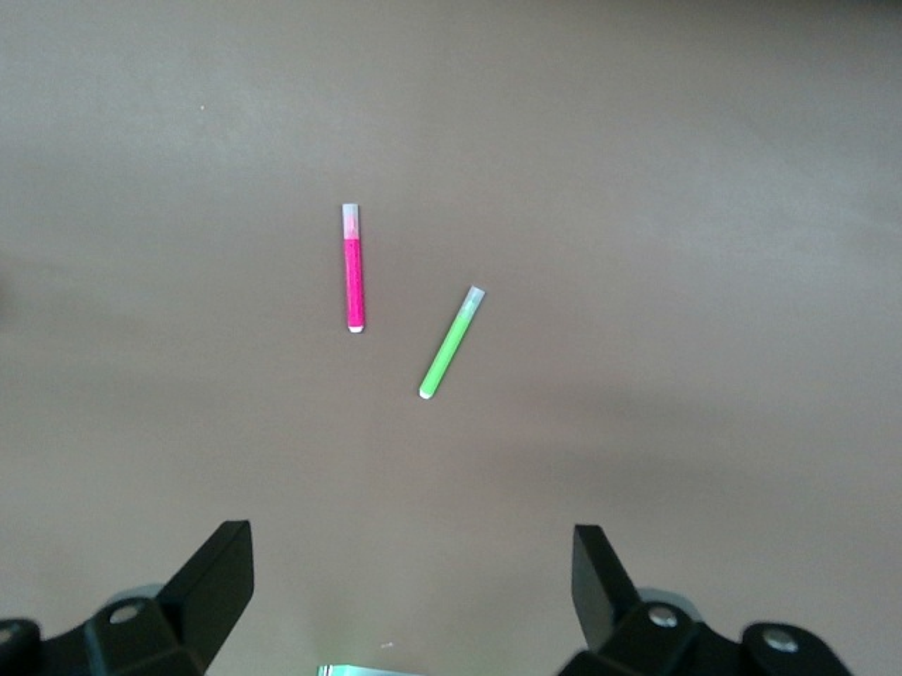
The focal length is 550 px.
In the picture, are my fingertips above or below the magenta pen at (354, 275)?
Below.
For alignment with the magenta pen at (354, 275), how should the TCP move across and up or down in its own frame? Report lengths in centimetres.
Left by 8.9cm, up by 8.0cm.
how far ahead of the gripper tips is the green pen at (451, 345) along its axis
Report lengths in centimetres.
42.6cm.
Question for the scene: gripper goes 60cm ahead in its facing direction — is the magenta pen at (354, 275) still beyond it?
No.
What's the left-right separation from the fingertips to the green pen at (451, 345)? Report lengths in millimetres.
Right by 12mm.
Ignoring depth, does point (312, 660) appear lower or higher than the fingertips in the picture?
Lower.
